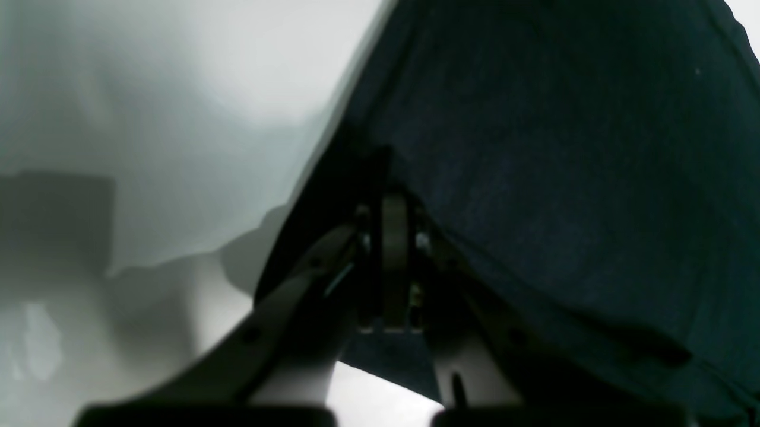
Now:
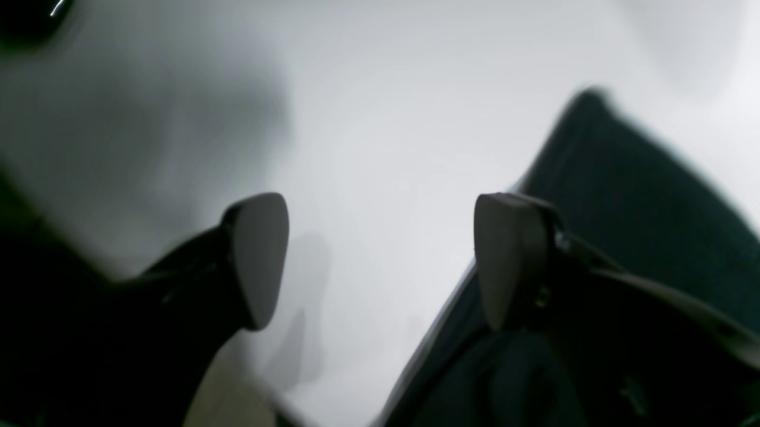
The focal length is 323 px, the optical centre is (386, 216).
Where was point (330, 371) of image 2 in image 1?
out of view
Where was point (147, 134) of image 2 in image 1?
out of view
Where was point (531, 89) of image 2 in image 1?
out of view
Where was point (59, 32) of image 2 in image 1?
out of view
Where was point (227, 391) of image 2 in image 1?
out of view
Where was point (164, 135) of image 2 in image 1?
out of view
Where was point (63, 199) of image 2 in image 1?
out of view
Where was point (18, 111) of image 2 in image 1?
out of view
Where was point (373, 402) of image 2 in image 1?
out of view
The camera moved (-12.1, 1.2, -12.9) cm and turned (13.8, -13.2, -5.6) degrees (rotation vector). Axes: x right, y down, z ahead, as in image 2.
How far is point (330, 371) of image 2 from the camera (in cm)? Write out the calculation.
Same point in image 1: out of view, so can't triangulate
Depth by eye ≈ 22.4 cm
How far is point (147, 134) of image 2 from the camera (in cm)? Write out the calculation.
Same point in image 1: out of view, so can't triangulate
Depth by eye ≈ 24.3 cm
